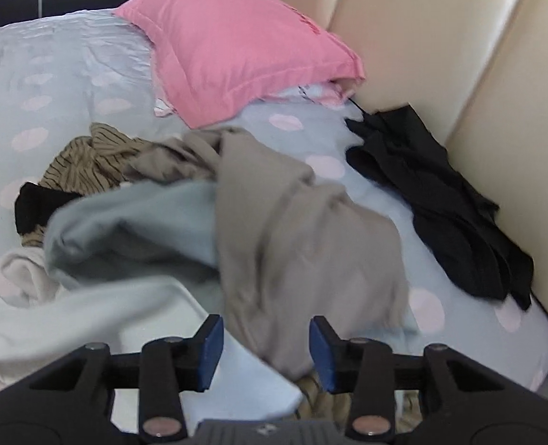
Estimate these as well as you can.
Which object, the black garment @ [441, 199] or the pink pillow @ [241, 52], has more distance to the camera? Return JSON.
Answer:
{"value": "pink pillow"}
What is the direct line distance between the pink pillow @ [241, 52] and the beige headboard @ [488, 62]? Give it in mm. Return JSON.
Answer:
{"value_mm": 489}
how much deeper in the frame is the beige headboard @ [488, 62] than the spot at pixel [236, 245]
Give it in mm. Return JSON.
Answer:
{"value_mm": 294}
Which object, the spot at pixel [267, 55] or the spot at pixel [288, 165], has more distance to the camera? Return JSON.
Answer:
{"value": "spot at pixel [267, 55]"}
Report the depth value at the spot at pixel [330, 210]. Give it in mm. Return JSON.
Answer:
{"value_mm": 248}
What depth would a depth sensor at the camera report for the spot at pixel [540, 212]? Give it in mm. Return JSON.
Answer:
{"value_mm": 483}
